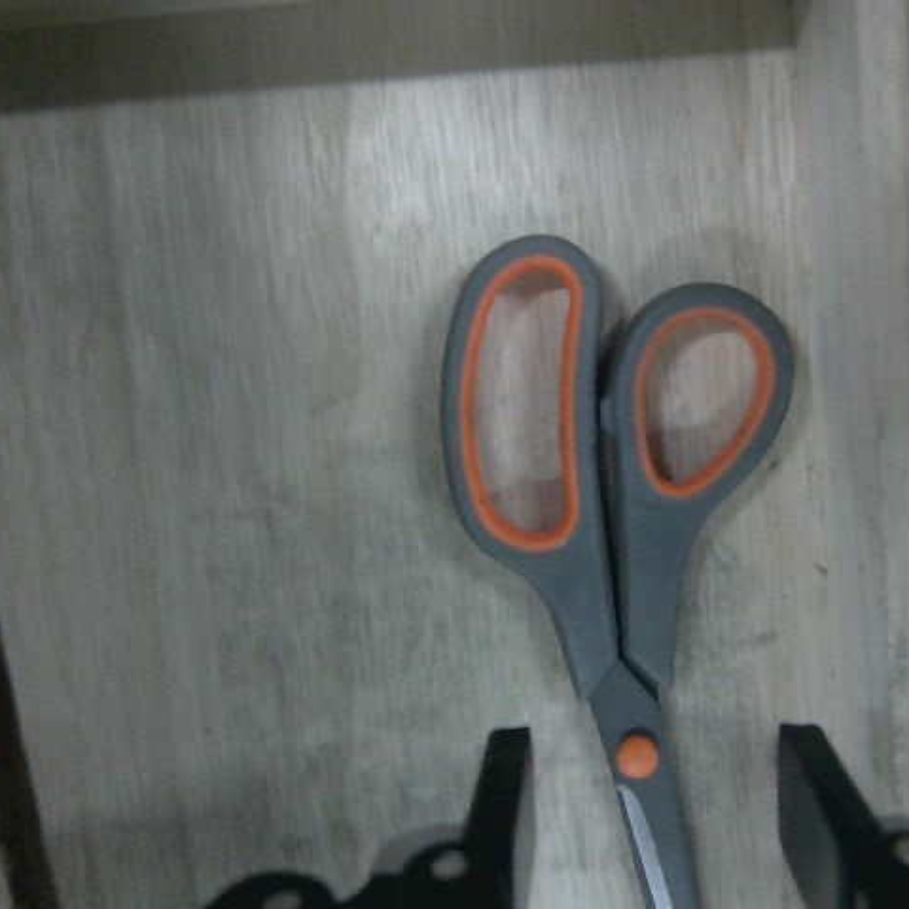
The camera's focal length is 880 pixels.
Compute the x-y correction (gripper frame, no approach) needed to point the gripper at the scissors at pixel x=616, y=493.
Left 0.006 metres / up 0.046 metres.
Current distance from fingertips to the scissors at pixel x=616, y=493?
Approximately 0.062 metres.
